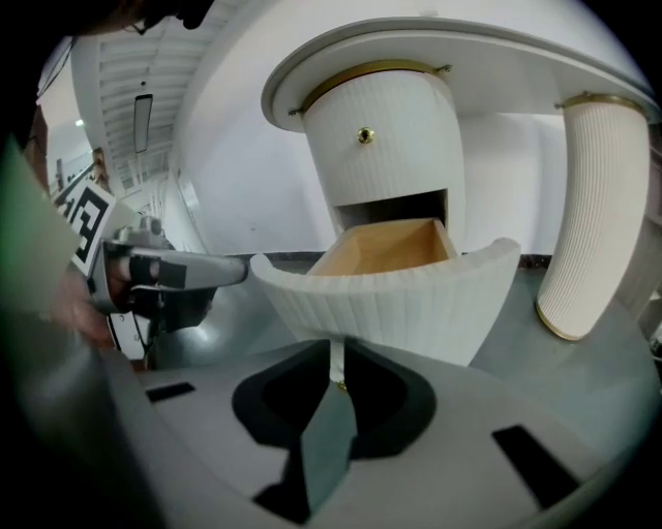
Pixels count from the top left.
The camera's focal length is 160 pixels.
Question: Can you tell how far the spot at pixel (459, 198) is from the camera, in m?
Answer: 0.263 m

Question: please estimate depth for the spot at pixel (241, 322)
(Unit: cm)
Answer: 81.5 cm

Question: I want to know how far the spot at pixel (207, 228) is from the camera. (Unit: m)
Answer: 2.109 m

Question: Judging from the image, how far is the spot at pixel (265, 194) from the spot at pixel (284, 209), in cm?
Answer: 23.1 cm

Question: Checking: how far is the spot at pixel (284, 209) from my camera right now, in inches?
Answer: 44.8 in

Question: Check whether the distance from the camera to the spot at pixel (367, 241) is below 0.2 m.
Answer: no

